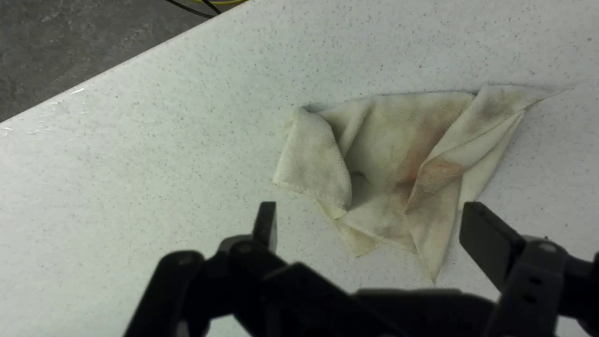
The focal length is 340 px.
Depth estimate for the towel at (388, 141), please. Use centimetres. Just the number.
33.8
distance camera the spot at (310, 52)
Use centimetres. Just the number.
31.4
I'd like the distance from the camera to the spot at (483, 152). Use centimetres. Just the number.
31.2
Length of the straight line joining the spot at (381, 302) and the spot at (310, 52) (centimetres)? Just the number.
26.4
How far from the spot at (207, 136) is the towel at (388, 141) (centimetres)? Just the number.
18.2
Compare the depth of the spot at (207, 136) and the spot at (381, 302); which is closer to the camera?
spot at (381, 302)
